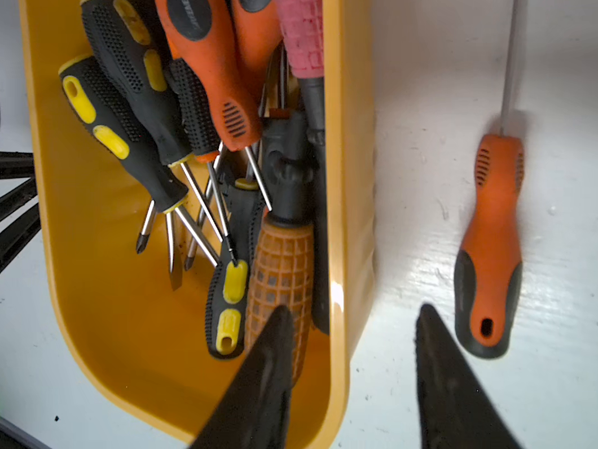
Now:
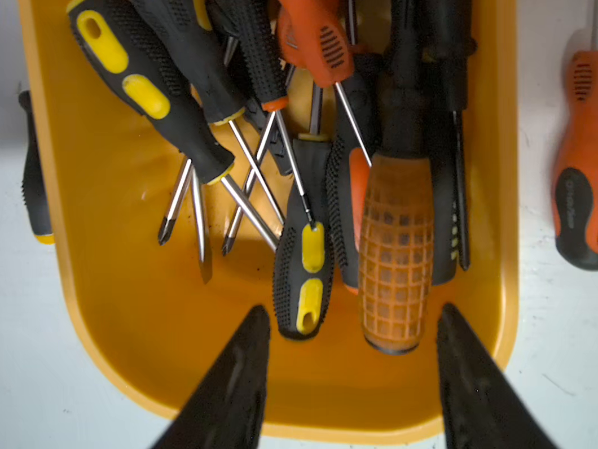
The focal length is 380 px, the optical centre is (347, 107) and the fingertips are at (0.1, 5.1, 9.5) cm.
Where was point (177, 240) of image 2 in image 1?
[152, 251]
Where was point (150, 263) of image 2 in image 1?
[127, 268]
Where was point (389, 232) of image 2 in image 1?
[271, 289]
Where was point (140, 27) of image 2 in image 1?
[108, 88]
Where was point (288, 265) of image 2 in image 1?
[213, 293]
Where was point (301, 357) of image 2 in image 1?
[221, 374]
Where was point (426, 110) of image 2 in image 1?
[308, 183]
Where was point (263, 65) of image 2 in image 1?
[198, 124]
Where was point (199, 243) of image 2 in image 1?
[169, 256]
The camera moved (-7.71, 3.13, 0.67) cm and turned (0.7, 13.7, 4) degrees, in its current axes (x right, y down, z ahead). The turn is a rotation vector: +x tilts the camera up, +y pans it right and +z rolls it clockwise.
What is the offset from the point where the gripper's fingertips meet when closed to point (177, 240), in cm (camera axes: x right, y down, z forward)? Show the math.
Match in image 1: (152, 251)
Lens distortion: small
With the camera's turn undone = (152, 251) rotated by (-0.7, -13.7, -4) degrees = (30, 301)
Disparity in x = 30 - 177 = -147 px
Pixels from centre = 30 - 347 = -317 px
Depth = (focal length * move right - pixels from centre * move ahead) / disparity = (380 * (-7.71) - (-317) * 0.67) / (-147) = (-2929.8 - (-212.39)) / (-147) = -2717.41 / (-147) = 18.5 cm
Right of the camera ≈ -8.3 cm
Down from the camera ≈ 6.1 cm
Offset = (right, down, depth) - fingertips = (-8.3, 6.1, 18.5) - (0.1, 5.1, 9.5) = (-8.4, 1.0, 9.0) cm
Between the fingers? no
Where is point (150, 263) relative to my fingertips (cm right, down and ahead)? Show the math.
Match in image 1: (127, 268)
Lens distortion: small
With the camera's turn undone = (127, 268) rotated by (-0.7, -13.7, -4) degrees = (-3, 327)
Disparity in x = -3 - 150 = -153 px
Pixels from centre = -3 - 347 = -350 px
Depth = (focal length * move right - pixels from centre * move ahead) / disparity = (380 * (-7.71) - (-350) * 0.67) / (-153) = (-2929.8 - (-234.5)) / (-153) = -2695.3 / (-153) = 17.6 cm
Right of the camera ≈ -9.1 cm
Down from the camera ≈ 6.7 cm
Offset = (right, down, depth) - fingertips = (-9.1, 6.7, 17.6) - (0.1, 5.1, 9.5) = (-9.2, 1.6, 8.1) cm
Between the fingers? no
